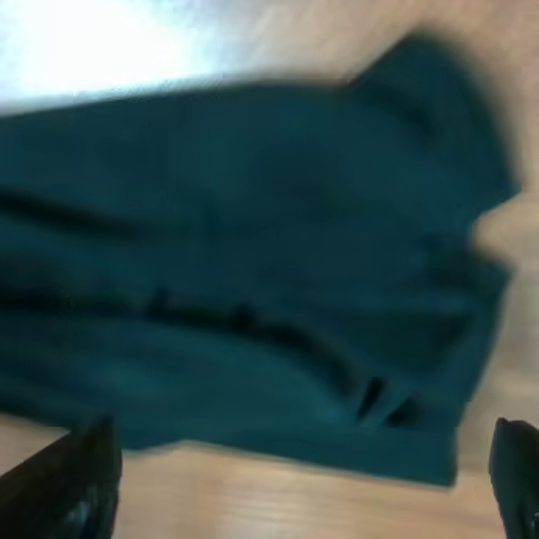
Where does the dark fabric at pixel (175, 260) sit, left or right, with respect to the gripper? Tell me briefly.

Left for the dark fabric at pixel (175, 260).

how much further does the gripper need to advance to be level with the dark fabric at pixel (175, 260)
[inches] Tell me briefly.

Around 6.5 in to go.

